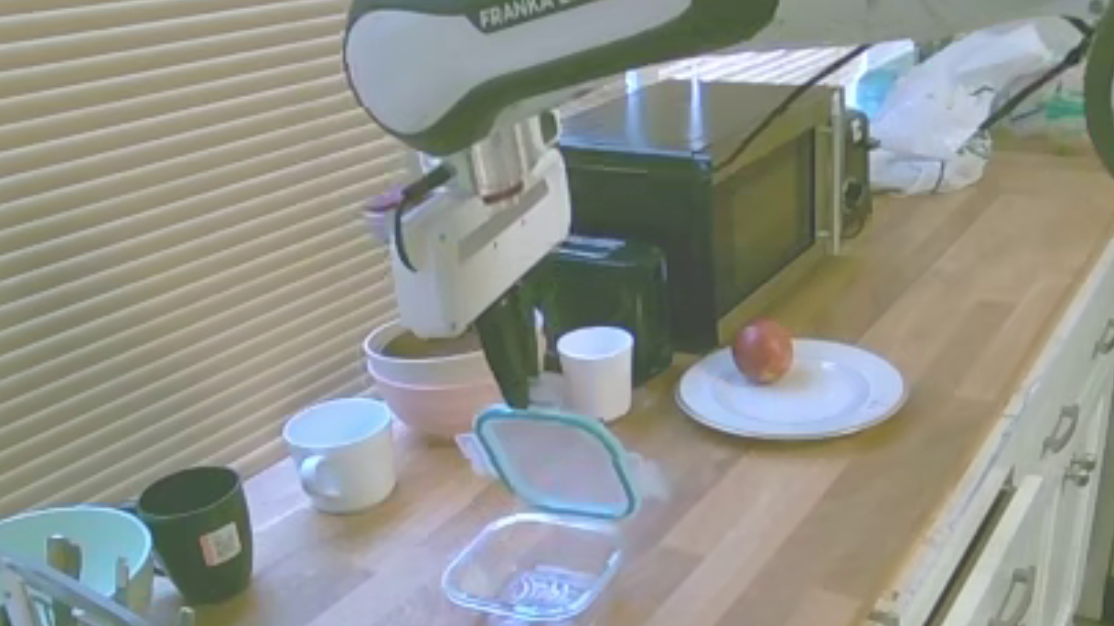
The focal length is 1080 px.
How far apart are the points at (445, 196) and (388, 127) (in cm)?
12.4
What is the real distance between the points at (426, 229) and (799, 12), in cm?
29.0
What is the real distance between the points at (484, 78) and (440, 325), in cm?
19.6
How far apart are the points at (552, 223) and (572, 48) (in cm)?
30.8
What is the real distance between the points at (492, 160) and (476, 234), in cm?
5.1
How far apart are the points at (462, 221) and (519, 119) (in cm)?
11.2
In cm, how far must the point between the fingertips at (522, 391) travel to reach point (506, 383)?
1.7
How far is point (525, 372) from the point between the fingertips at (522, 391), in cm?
2.5
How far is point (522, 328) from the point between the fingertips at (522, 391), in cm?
5.4
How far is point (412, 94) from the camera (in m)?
0.558
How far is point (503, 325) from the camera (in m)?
0.776
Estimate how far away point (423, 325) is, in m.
0.697
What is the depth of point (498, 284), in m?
0.747
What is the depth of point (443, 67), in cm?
54.4
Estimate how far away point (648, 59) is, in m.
0.498
